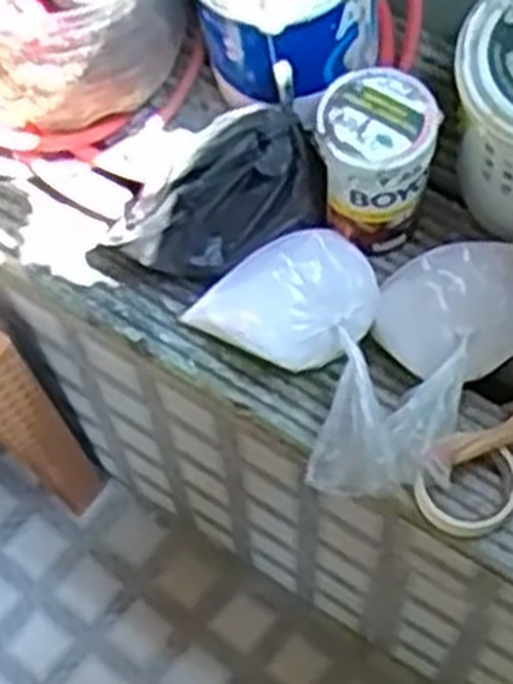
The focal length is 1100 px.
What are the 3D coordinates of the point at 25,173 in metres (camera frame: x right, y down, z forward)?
(-0.240, -0.172, 1.183)

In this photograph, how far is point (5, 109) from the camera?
1.152 m

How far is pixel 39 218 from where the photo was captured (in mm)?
1170

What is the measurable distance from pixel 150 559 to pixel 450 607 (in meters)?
0.556

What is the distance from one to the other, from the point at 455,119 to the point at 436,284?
0.200m

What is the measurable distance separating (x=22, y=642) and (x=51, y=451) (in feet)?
0.905

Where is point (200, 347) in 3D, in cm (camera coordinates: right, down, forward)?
(-5.5, 0.8, 109.9)

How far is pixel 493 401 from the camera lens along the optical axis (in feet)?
3.455

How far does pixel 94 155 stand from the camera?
1213 millimetres

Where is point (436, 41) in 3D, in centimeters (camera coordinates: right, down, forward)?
(18.8, -30.9, 119.5)

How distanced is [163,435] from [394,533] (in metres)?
0.347

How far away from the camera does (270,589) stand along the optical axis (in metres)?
1.542

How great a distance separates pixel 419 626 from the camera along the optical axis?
128.0cm

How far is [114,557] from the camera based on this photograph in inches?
60.91

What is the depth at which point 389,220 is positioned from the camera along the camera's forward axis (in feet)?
3.549

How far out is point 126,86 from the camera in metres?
1.149
